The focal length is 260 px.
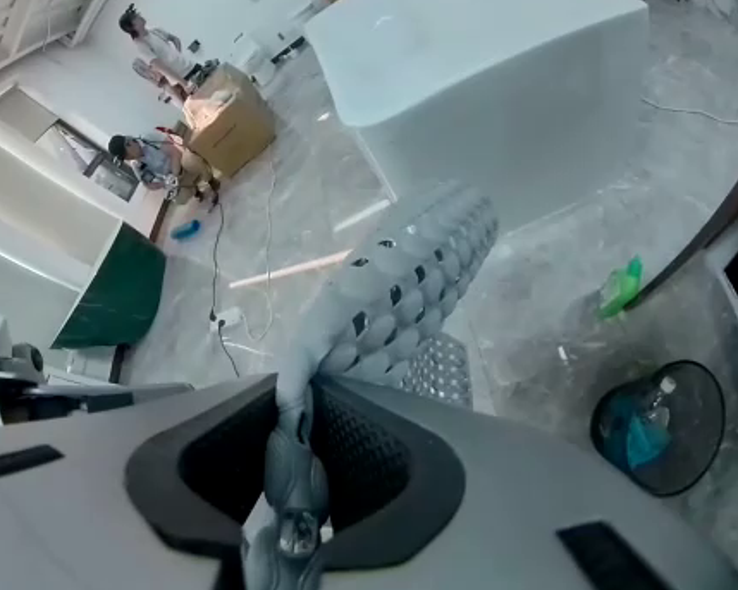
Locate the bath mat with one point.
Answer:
(415, 265)

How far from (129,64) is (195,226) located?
10.380ft

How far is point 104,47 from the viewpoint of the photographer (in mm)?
1328

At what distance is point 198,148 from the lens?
153.8 cm

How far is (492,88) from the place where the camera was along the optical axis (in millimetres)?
368

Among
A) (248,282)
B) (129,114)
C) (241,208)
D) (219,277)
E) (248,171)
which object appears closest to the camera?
(248,282)

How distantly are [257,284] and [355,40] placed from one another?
1.356 m

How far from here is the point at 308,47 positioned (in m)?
2.355

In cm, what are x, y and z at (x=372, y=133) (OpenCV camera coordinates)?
(1.8, -29.2, 42.5)

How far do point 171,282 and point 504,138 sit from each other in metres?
2.232

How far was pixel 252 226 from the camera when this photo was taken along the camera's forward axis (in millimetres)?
1438

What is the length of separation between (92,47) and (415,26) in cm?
450.7

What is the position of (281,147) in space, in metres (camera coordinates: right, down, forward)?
(-0.613, -1.094, 1.642)

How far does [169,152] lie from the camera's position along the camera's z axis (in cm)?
148.8

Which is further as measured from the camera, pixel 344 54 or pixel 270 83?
pixel 270 83

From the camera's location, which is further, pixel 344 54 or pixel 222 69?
pixel 222 69

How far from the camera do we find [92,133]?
1617 mm

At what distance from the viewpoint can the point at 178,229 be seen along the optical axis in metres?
1.958
